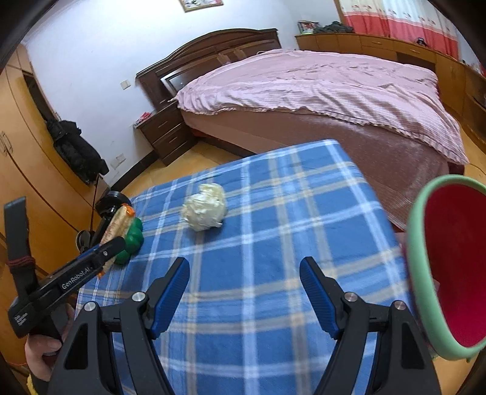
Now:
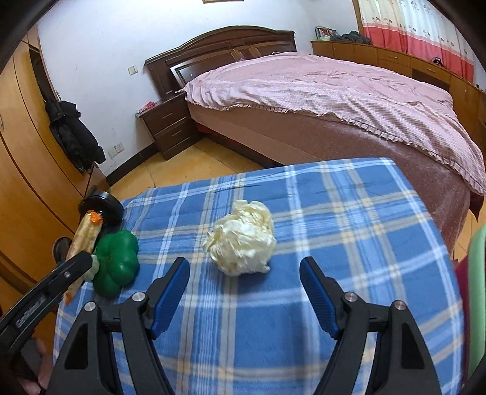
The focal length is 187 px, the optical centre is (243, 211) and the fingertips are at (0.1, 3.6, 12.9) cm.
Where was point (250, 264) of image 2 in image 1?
[206, 220]
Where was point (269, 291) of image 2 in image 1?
[222, 239]
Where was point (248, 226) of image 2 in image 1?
[203, 196]
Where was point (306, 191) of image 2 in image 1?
[255, 173]
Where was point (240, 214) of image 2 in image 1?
[201, 191]
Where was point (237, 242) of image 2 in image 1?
[195, 205]
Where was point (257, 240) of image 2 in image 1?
[207, 203]
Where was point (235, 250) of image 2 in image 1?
[195, 210]
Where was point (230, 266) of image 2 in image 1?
[194, 222]
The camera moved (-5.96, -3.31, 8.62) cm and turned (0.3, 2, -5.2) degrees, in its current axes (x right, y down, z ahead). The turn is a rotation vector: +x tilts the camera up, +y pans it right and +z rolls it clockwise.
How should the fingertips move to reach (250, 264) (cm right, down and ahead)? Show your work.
In image 1: (206, 220)
Lens distortion: small
Corrected for the turn = (206, 220) rotated by (-0.3, -2, 5.2) degrees = (198, 217)
Parallax in x = 198 - 250 = -52 px
Pixels from centre = 198 - 243 = -45 px
Depth = (focal length · move right - pixels from centre · move ahead) / parallax = (187 · (-5.96) - (-45) · 8.62) / (-52) = (-1114.52 - (-387.9)) / (-52) = -726.62 / (-52) = 14.0 cm
Right of the camera ≈ 0.5 cm
Down from the camera ≈ 4.1 cm
Offset = (right, down, depth) - fingertips = (0.5, 4.1, 14.0) - (0.1, 3.6, 12.9) = (0.4, 0.5, 1.1) cm
Is that point where the fingertips would close? maybe
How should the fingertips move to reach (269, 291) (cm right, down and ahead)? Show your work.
In image 1: (222, 239)
Lens distortion: small
Corrected for the turn = (222, 239) rotated by (-0.3, -2, 5.2) degrees = (213, 238)
Parallax in x = 213 - 269 = -56 px
Pixels from centre = 213 - 243 = -30 px
Depth = (focal length · move right - pixels from centre · move ahead) / parallax = (187 · (-5.96) - (-30) · 8.62) / (-56) = (-1114.52 - (-258.6)) / (-56) = -855.92 / (-56) = 15.3 cm
Right of the camera ≈ 2.2 cm
Down from the camera ≈ 7.1 cm
Offset = (right, down, depth) - fingertips = (2.2, 7.1, 15.3) - (0.1, 3.6, 12.9) = (2.1, 3.5, 2.4) cm
Is that point where the fingertips would close? no
